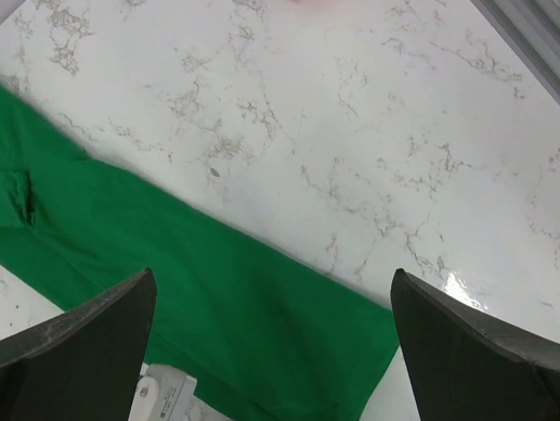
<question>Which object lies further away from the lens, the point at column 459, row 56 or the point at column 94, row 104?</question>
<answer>the point at column 94, row 104</answer>
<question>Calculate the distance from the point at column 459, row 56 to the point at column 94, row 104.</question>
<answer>38.3 centimeters</answer>
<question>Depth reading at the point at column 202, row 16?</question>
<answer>45.0 centimeters</answer>
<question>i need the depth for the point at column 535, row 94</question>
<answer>34.4 centimeters</answer>
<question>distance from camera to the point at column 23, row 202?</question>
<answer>47.3 centimeters</answer>
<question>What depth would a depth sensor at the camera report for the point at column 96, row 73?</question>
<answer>48.5 centimeters</answer>
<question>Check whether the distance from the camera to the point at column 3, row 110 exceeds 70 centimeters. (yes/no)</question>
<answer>no</answer>
